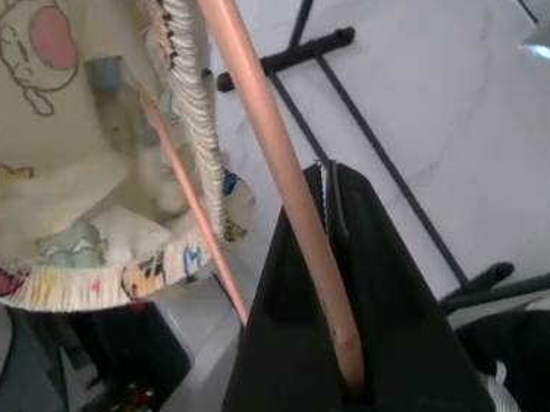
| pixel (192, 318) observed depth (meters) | 0.7 |
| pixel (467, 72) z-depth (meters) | 1.3 |
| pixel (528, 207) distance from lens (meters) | 1.2 |
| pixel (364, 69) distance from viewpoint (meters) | 1.3 |
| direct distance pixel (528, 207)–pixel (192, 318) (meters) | 0.9 |
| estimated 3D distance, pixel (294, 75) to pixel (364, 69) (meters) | 0.2 |
